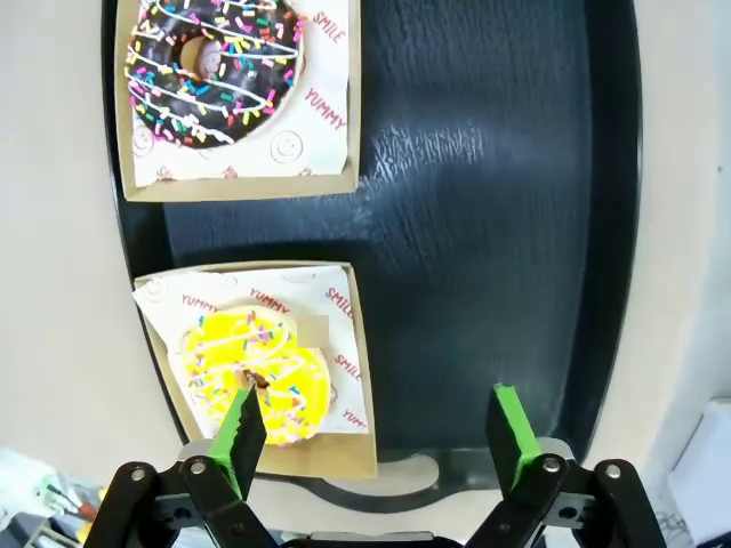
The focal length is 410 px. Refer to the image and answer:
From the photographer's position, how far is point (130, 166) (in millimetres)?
195

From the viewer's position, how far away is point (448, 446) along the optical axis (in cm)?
27.3

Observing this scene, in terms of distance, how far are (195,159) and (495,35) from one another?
0.169m

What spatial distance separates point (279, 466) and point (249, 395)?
16.0 centimetres

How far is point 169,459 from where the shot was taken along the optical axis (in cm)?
32.6

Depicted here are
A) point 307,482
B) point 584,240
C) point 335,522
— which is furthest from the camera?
point 335,522

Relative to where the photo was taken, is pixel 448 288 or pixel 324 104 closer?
pixel 324 104

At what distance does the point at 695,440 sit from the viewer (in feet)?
4.014

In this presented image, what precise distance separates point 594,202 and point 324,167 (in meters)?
0.147

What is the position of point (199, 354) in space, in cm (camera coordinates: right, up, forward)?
(-9.7, -4.1, 22.5)

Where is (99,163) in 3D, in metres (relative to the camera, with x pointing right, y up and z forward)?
(-0.181, 0.081, 0.232)

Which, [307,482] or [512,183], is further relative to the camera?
[307,482]

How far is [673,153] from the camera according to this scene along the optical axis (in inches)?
7.41

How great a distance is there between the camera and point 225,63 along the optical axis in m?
0.162

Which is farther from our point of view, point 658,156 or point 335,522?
point 335,522

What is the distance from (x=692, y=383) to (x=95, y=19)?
1.758 meters

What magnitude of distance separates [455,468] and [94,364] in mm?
304

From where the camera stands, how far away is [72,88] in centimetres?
21.4

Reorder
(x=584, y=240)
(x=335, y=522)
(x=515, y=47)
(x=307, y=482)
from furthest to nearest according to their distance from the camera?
(x=335, y=522) > (x=307, y=482) > (x=584, y=240) > (x=515, y=47)

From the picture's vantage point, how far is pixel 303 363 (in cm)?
22.3

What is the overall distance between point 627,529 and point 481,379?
0.190 metres

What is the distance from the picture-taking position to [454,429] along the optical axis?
26.7cm

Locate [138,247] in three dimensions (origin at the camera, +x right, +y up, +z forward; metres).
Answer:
(-0.138, 0.022, 0.224)
